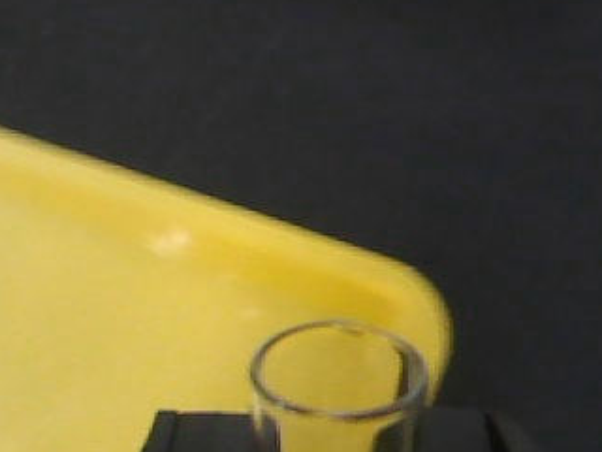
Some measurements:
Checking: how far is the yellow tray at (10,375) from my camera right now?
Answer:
436mm
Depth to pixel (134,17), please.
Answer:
537mm
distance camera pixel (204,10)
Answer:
532mm
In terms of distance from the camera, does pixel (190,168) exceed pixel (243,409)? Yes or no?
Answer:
Yes
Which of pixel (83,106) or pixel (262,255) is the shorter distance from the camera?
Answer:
Pixel (262,255)
